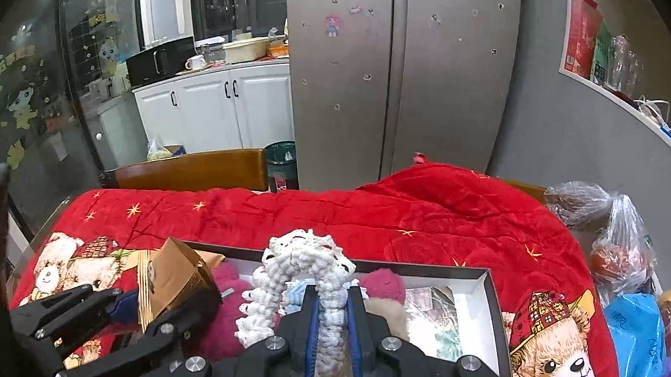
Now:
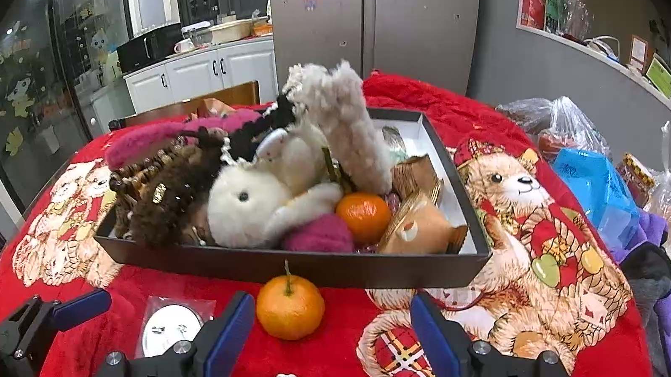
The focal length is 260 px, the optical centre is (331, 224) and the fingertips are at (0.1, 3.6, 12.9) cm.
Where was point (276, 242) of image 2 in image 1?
out of view
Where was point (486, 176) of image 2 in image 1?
[540, 363]
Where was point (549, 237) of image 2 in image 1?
out of view
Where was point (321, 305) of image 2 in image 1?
out of view
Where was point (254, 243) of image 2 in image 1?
out of view
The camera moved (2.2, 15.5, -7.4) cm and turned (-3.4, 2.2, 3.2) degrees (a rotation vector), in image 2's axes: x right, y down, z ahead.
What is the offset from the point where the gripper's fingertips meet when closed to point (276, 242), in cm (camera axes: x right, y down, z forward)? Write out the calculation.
In image 1: out of view, so can't triangulate
Depth ≈ 15.1 cm
Right of the camera = (x − centre x) × depth ÷ focal length = (276 − 331) × 15.1 ÷ 260 = -3.2 cm
Down from the camera = (y − centre y) × depth ÷ focal length = (242 − 224) × 15.1 ÷ 260 = 1.0 cm
From the fingertips = (right, down, depth) − fingertips = (-3.2, 1.0, 15.1) − (0.1, 3.6, 12.9) = (-3.3, -2.6, 2.2) cm
Would the fingertips close on that exact spot? no
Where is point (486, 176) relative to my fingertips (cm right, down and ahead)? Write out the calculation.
In image 1: (540, 363)
Lens distortion: too large to triangulate
Depth ≈ 23.6 cm
Right of the camera ≈ 16.3 cm
Down from the camera ≈ -5.1 cm
From the fingertips = (right, down, depth) − fingertips = (16.3, -5.1, 23.6) − (0.1, 3.6, 12.9) = (16.2, -8.7, 10.7) cm
Would the fingertips close on that exact spot? no
